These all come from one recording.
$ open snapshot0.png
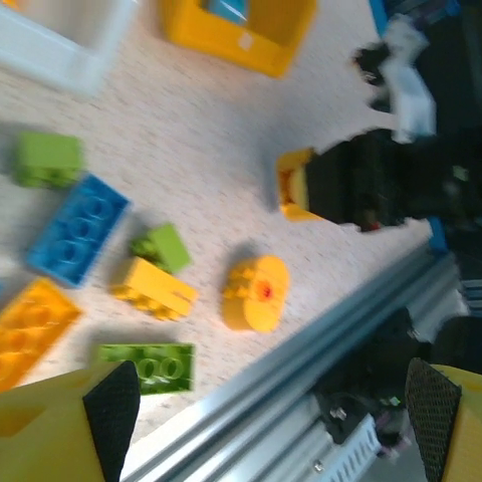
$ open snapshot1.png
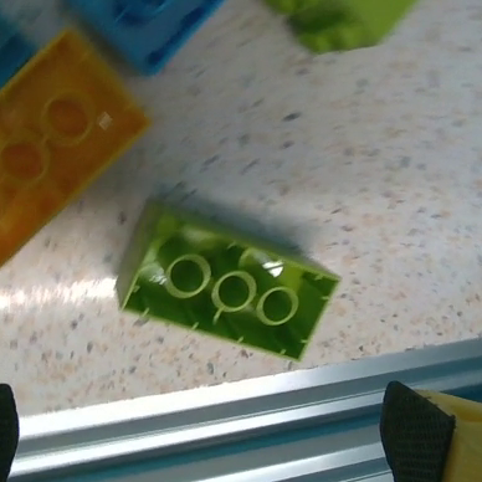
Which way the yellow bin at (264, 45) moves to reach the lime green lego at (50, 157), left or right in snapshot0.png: left.
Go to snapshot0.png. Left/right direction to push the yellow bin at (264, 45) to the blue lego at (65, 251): left.
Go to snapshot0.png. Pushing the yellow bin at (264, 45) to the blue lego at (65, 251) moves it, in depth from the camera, closer
